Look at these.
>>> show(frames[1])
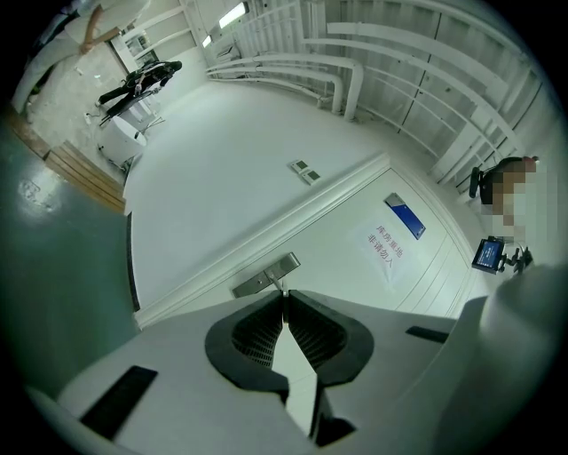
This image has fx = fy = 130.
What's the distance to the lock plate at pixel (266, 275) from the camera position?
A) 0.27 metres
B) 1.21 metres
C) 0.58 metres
C
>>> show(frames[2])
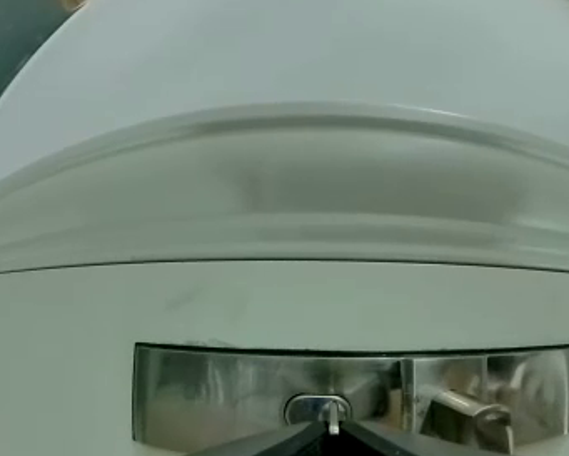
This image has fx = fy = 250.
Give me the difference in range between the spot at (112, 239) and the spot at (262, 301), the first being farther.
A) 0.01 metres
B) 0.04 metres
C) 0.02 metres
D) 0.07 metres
B
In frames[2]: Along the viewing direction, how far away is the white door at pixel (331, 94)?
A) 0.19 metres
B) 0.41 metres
A
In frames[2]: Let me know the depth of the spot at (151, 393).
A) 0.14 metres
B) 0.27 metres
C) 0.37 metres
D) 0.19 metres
A
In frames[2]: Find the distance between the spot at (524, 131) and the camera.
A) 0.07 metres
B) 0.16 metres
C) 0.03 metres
B
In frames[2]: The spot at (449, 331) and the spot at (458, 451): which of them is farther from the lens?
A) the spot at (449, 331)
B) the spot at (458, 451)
A
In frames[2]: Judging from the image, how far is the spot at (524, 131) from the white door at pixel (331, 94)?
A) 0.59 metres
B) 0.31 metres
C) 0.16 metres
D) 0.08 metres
C
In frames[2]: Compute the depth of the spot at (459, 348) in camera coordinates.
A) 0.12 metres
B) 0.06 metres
A
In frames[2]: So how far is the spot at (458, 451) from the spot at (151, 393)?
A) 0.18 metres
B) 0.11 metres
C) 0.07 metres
A
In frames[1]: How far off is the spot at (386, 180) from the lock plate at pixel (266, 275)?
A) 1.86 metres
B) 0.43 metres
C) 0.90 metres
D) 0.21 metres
C
